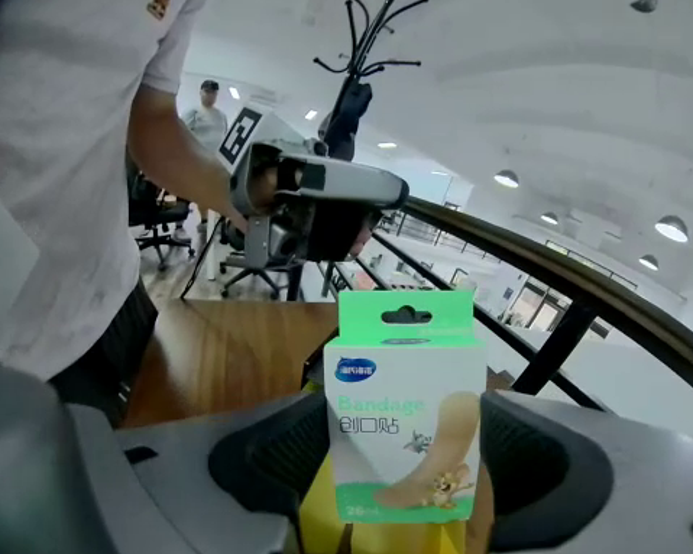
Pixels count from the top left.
<question>How far away does the spot at column 577, row 308 sit from the point where this was shot?</question>
<answer>Its depth is about 30.4 centimetres.</answer>
<question>How far into the scene is the spot at column 431, row 83, counting from the camera?</question>
<answer>The camera is 376.5 centimetres from the spot at column 431, row 83.</answer>
<question>Depth to the spot at column 559, row 282, please.</question>
<answer>The spot at column 559, row 282 sits about 33.5 centimetres away.</answer>
